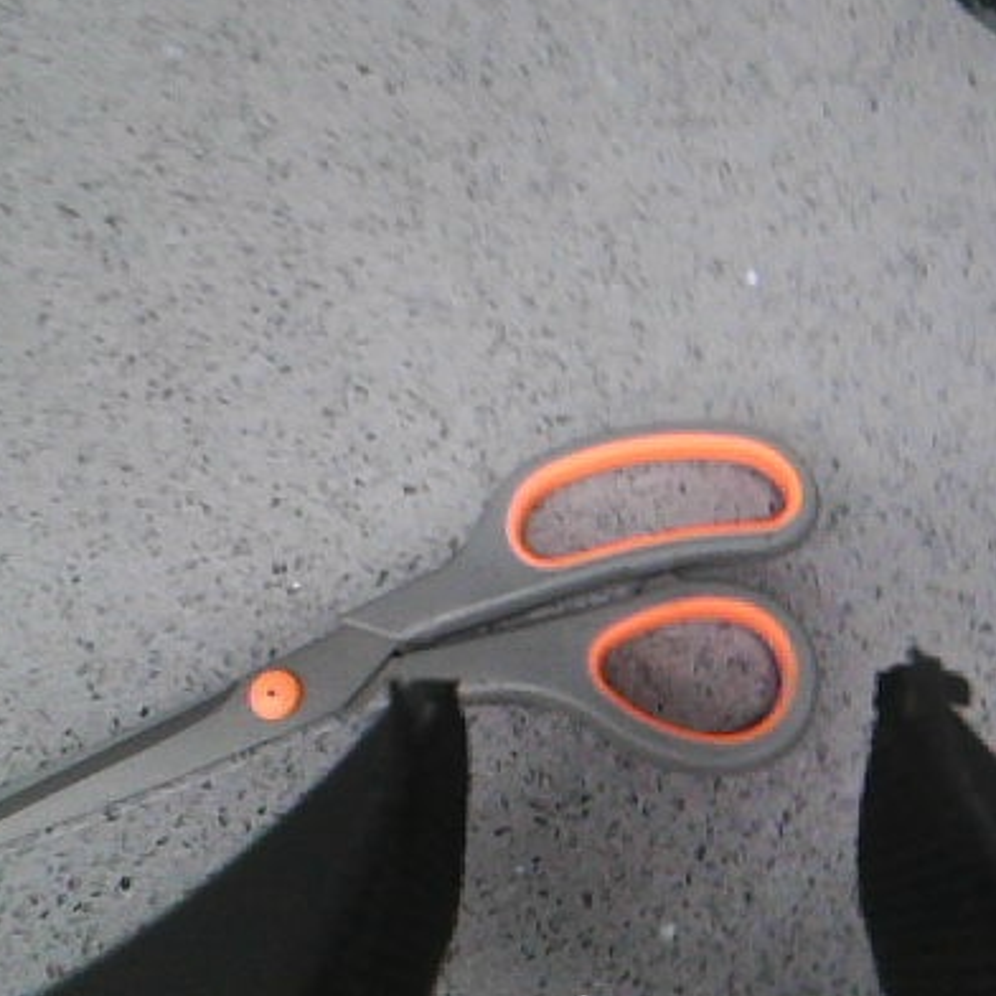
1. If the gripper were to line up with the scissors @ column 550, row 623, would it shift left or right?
Left
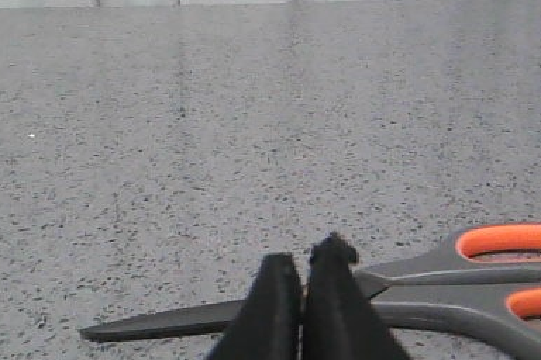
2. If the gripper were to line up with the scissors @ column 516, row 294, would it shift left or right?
Right
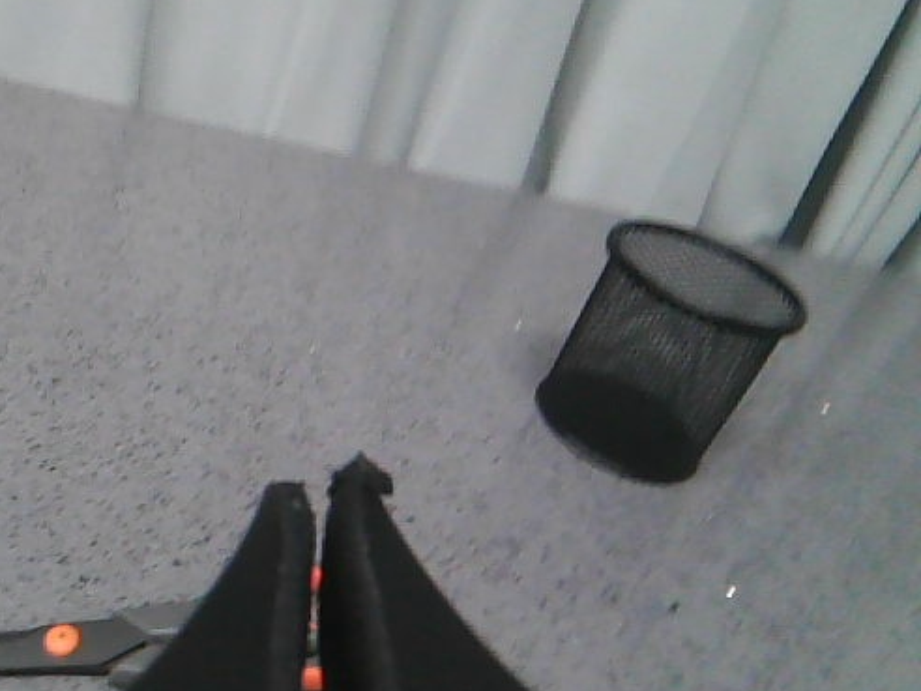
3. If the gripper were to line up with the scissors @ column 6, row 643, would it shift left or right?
Left
